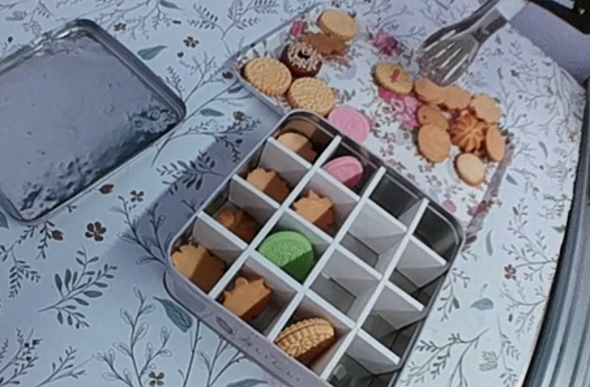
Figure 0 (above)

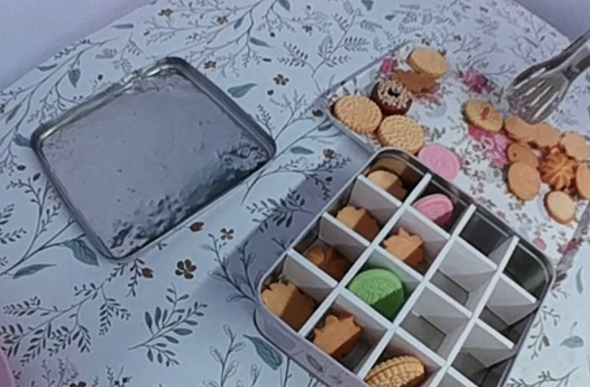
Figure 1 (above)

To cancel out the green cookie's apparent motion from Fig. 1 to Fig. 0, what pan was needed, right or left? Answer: left
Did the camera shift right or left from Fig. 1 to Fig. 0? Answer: right
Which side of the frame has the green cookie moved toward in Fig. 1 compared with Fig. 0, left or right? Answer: right
